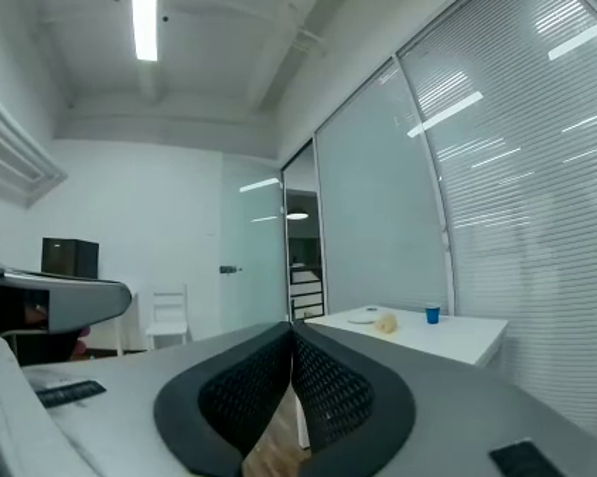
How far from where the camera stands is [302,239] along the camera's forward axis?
3.02 metres

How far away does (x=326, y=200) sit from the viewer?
1.86 meters

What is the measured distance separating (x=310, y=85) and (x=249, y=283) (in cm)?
238.4

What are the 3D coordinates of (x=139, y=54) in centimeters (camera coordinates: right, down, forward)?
(-135.4, -151.0, 114.2)

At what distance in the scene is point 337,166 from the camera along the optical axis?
170.3cm

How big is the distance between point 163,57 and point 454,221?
323.2cm

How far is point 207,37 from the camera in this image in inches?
64.62

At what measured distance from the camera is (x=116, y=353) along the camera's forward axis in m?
1.73

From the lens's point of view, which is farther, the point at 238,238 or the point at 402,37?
the point at 238,238

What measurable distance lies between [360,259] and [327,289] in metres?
0.50

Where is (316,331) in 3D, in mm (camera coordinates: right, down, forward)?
(9, 47, 104)

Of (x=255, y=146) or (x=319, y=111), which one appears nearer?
(x=319, y=111)

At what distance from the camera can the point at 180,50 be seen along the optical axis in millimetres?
1710

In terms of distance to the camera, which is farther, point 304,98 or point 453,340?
point 304,98

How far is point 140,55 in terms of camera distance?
116.1cm

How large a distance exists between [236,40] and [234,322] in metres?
3.22

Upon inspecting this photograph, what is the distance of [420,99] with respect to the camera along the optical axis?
37.72 inches

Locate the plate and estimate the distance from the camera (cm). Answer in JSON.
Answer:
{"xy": [362, 317], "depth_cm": 103.5}
